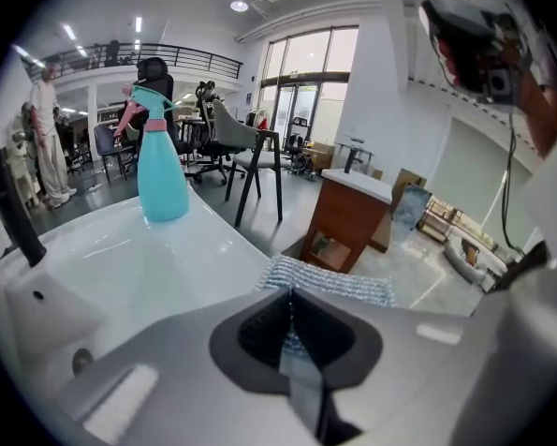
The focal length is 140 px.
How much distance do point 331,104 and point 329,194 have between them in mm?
4021

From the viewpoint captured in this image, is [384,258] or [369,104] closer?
[384,258]

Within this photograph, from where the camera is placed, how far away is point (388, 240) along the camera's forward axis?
1.55 m

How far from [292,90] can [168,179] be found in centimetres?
540.7

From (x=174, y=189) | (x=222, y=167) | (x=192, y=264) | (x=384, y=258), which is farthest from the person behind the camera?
(x=222, y=167)

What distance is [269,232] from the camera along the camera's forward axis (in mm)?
1033

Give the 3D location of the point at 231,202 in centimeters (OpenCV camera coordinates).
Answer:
(-44.4, -18.9, 130.2)

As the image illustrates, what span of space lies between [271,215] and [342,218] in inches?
24.81

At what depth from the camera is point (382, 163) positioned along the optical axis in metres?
2.56

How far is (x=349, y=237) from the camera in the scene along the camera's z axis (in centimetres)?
80.5

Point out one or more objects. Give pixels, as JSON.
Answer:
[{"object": "cloth", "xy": [327, 281]}]

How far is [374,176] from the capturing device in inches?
105.75

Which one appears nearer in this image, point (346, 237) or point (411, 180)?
point (346, 237)

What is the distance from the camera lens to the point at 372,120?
2.34 meters

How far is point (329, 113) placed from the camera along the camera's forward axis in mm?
3222

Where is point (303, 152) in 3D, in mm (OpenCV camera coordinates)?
(562, -1619, 2975)

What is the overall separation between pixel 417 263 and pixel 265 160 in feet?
7.29

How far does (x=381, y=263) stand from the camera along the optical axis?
132.1cm
